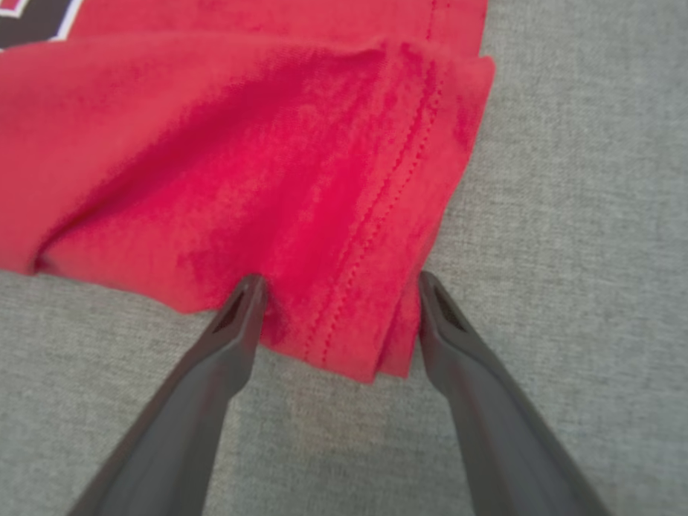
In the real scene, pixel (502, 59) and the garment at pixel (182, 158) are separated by 10.4 cm, point to point.
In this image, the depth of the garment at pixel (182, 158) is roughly 10.9 cm.
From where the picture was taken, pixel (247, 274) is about 10.2 cm away.
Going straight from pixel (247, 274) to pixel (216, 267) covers 1.1 cm.
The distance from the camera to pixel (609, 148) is 10.8 cm.
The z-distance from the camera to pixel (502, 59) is 11.6 cm.
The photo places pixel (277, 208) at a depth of 10.7 cm.
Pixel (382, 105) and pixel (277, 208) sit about 4.3 cm from each other.
